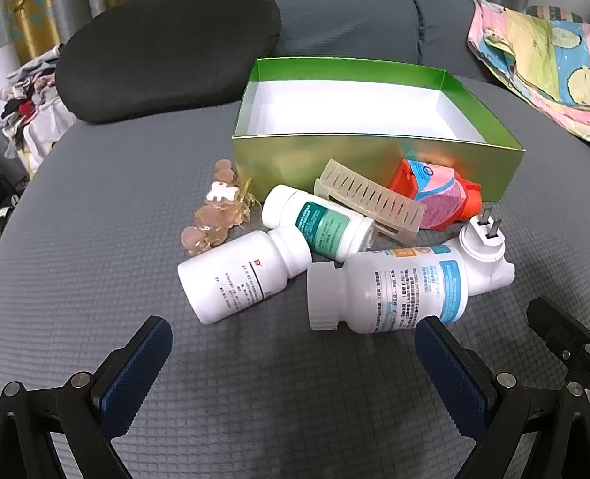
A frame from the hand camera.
<question>Do you see a blue label anywhere?</question>
<answer>yes</answer>
<question>Locate the empty green box with one point. (Use unknown if it's out of view.)</question>
<answer>(372, 148)</answer>
<question>Give a pixel on the beige comb, and its distance along the optical axis in centimeters. (Use unknown if it's out of view.)</question>
<answer>(372, 200), 19.9 cm</answer>
<question>Is there a grey sofa cushion in this image?</question>
<answer>yes</answer>
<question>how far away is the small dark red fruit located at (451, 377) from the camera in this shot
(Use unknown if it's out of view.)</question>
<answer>unknown</answer>
